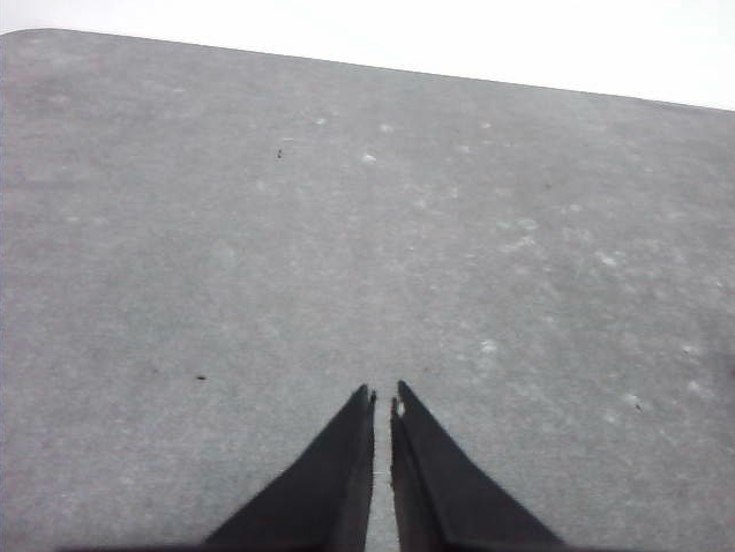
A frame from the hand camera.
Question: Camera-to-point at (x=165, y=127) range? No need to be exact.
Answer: 47 centimetres.

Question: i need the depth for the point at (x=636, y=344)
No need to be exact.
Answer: 31 centimetres.

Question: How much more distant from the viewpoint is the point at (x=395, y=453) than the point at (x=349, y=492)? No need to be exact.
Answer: 3 centimetres.

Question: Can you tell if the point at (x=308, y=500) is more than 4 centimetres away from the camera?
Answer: Yes.

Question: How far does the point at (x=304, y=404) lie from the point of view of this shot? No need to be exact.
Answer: 25 centimetres.

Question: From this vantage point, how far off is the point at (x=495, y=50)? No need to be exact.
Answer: 68 centimetres.

